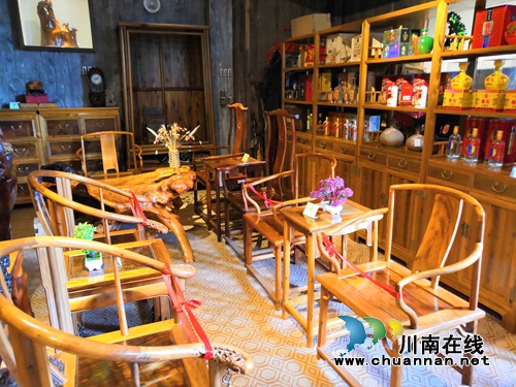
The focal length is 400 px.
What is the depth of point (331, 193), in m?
2.380
